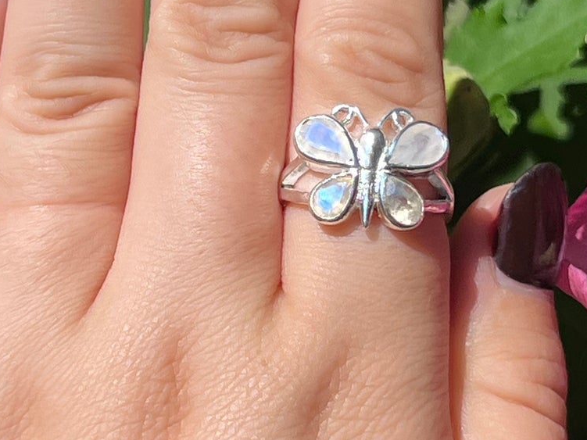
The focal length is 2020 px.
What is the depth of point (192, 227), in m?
0.249
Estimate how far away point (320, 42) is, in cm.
25.4
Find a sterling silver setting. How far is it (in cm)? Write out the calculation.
Position in the image: (368, 167)
Edges: (290, 162), (445, 173)
Size in pixels = √((445 − 290)² + (173 − 162)²) = 155 px
True size ≈ 1.9 cm
Distance = focal length × true size / size in pixels = 2020 × 1.9 / 155 = 24.8 cm
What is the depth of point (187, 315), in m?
0.247
